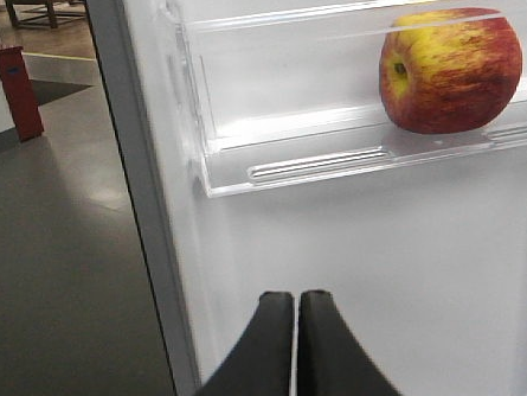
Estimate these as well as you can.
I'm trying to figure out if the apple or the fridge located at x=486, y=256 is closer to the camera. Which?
apple
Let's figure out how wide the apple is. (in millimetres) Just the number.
81
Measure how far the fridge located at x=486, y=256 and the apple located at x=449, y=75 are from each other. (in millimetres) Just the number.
199
